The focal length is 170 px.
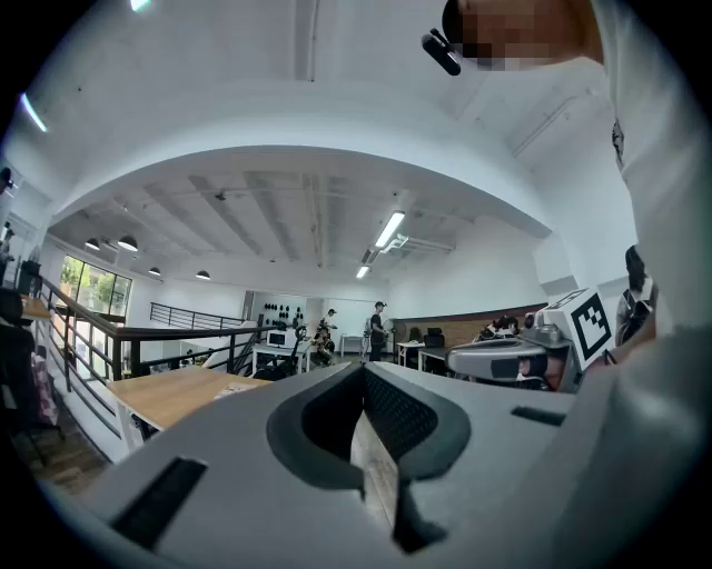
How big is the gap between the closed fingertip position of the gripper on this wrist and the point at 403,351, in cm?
412.7

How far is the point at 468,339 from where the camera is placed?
2700 mm

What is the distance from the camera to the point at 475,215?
2486 millimetres

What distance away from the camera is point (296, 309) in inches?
244.89

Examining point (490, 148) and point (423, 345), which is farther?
point (423, 345)

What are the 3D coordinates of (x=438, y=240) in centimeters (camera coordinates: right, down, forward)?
(181.7, -92.1, 354.3)

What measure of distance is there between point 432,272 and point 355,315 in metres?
3.175

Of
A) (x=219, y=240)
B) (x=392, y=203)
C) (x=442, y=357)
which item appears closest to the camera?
(x=442, y=357)

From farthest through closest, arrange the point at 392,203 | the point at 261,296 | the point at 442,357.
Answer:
the point at 261,296, the point at 392,203, the point at 442,357

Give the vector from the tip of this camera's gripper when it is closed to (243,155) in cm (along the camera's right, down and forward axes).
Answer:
(-71.3, -82.6, 65.0)

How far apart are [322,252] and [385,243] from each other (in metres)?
2.334

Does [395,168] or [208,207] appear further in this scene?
[208,207]

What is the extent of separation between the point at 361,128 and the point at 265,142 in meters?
0.614

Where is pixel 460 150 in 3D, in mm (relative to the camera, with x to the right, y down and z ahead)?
(835, -1079, 1050)

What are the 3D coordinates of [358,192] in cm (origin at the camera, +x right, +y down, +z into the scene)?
(0.3, -158.0, 279.4)

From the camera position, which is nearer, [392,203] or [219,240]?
[392,203]

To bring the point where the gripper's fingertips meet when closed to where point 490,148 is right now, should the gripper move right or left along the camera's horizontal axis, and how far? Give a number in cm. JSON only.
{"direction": "right", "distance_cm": 139.4}

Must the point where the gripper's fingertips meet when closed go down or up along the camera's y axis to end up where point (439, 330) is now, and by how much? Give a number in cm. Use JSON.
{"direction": "down", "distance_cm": 99.4}

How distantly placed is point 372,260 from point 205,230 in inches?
211.68

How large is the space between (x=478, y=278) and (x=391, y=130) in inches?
103.65

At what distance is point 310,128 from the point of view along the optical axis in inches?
32.93

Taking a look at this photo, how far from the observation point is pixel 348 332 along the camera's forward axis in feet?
19.163

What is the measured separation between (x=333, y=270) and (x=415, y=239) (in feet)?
12.787

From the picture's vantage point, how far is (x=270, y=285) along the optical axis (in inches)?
231.39

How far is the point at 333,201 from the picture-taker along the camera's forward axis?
3038 millimetres

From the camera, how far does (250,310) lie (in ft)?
19.076

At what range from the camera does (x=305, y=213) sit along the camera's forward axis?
360.0 centimetres
